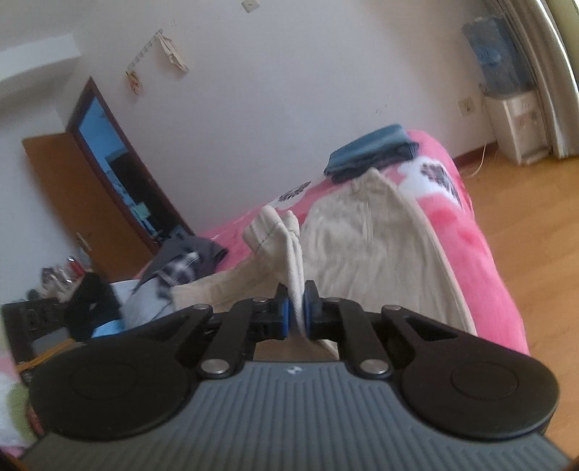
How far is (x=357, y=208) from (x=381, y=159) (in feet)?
0.74

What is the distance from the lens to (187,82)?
156.1 centimetres

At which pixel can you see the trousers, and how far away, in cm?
(368, 249), 36.9 cm

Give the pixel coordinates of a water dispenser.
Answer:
(513,120)

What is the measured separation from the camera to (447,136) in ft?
4.24

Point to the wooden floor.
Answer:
[535,232]

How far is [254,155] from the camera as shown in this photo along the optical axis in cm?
174.1

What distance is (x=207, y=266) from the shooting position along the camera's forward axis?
2.226 feet

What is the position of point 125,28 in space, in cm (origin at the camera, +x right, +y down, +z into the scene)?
(-129.2, -157.6, 138.4)

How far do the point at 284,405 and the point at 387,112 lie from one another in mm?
1555

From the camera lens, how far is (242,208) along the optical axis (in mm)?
2032

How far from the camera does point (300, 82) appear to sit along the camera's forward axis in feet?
4.54

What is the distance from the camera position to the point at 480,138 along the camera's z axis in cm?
121.7

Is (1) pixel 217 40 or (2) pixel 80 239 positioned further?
(2) pixel 80 239

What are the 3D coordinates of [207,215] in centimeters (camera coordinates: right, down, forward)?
(-69.5, -12.6, 219.4)

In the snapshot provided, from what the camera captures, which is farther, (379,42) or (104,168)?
(104,168)

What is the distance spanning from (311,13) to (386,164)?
1127mm

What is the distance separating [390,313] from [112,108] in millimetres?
2671

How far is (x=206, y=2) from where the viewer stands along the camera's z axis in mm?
1189

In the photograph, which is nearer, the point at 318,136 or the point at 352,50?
the point at 352,50
